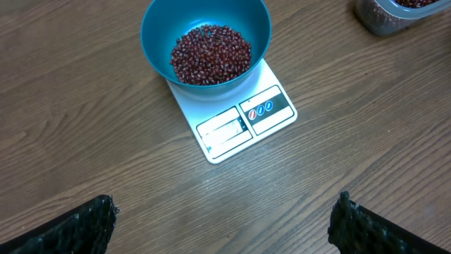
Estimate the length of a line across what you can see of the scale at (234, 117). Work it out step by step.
Real size ≈ 15.3 cm
Edges: (188, 124), (276, 78)
Size in the image = sqrt((276 - 188)^2 + (124 - 78)^2) = 99 px
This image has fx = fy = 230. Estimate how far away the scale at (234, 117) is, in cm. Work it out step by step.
Distance from the camera = focal length * real size / size in the image = 230 * 15.3 / 99 = 35.5 cm
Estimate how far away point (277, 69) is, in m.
0.386
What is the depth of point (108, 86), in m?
0.390
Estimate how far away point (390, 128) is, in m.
0.352
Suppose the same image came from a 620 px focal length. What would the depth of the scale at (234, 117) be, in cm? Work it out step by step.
Distance from the camera = focal length * real size / size in the image = 620 * 15.3 / 99 = 95.8 cm
